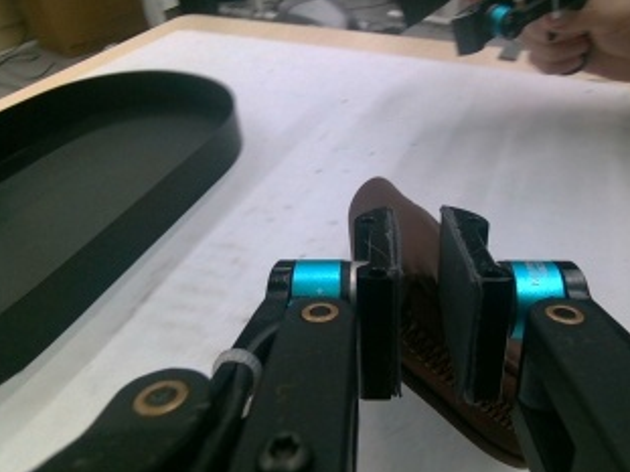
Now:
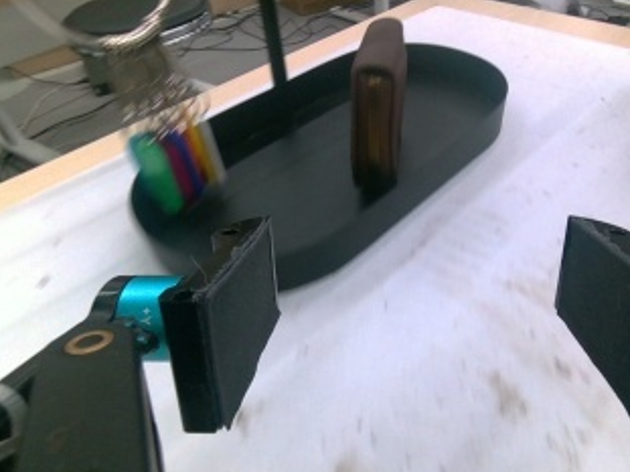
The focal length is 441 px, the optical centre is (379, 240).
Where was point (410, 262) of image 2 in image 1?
[128, 325]
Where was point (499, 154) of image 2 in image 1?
[239, 176]
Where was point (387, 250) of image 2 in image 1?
[100, 317]
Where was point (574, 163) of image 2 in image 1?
[317, 169]
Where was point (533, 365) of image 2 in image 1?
hidden
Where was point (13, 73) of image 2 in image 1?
out of view
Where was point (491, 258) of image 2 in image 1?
[227, 294]
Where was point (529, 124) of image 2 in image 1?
[272, 138]
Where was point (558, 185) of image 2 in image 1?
[301, 196]
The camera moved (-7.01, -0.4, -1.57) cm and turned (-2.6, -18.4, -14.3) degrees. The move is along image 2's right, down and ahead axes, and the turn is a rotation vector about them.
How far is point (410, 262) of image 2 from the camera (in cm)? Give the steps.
In image 1: (128, 325)
Lens distortion: small
With the camera's turn undone = (128, 325) rotated by (2.6, 18.4, 14.3) degrees = (282, 255)
Shift in x = 282 - 410 = -128 px
Pixels from centre = 282 - 379 = -97 px
Depth = (focal length * move right - pixels from centre * move ahead) / shift = (441 * (-7.01) - (-97) * (-1.57)) / (-128) = (-3091.41 - 152.29) / (-128) = -3243.7 / (-128) = 25.3 cm
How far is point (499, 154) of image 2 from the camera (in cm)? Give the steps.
In image 1: (239, 176)
Lens distortion: small
With the camera's turn undone = (239, 176) rotated by (2.6, 18.4, 14.3) degrees = (405, 144)
Shift in x = 405 - 499 = -94 px
Pixels from centre = 405 - 379 = 26 px
Depth = (focal length * move right - pixels from centre * move ahead) / shift = (441 * (-7.01) - 26 * (-1.57)) / (-94) = (-3091.41 - (-40.82)) / (-94) = -3050.59 / (-94) = 32.5 cm
